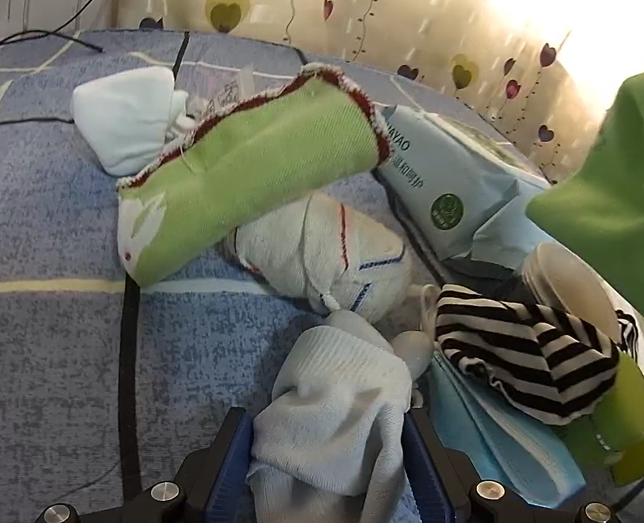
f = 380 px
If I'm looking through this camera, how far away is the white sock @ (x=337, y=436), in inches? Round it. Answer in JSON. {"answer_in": 4}
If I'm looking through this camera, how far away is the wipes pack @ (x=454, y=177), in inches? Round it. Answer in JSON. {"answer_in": 9}
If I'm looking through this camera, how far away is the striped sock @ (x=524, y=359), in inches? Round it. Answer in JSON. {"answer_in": 5}
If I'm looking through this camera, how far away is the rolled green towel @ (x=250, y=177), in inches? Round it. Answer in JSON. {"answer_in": 5}
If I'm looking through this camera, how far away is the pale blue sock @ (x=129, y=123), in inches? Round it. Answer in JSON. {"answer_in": 7}
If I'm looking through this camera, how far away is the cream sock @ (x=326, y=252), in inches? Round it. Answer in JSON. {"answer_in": 6}
